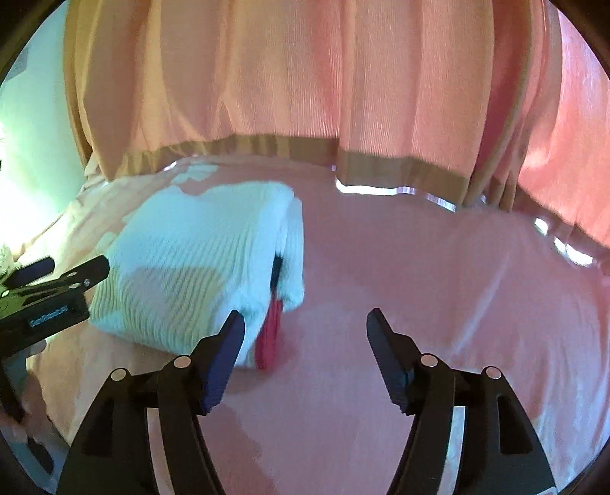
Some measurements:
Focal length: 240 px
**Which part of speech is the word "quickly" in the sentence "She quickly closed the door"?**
An adverb

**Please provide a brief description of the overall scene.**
A pale, ribbed knitted item lies folded on a cloth-covered surface, with a hanging curtain behind it. Dark gripper fingers reach in from the bottom of the view, and part of another dark device appears at the left edge.

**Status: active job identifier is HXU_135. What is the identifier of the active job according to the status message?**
The active job identifier is HXU_135.

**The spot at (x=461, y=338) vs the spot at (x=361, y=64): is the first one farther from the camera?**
no

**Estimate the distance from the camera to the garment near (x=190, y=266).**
~18.8 centimeters

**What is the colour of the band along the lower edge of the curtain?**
The band along the lower edge of the curtain is brown.

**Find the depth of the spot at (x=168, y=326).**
~16.0 centimeters

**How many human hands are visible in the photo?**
One hand

